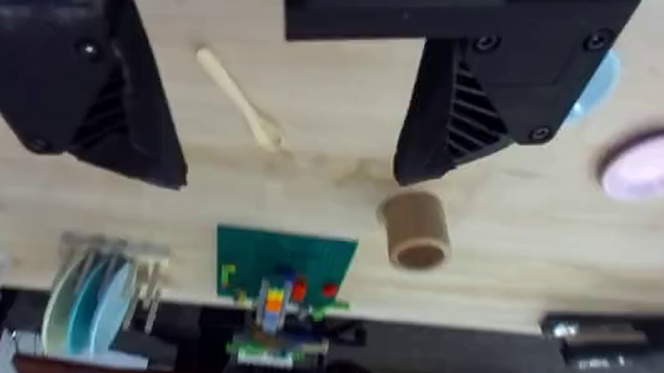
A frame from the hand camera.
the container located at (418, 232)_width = 0.056 meters
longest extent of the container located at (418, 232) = 0.080 meters
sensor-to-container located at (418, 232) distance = 0.423 meters
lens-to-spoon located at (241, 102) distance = 0.376 meters
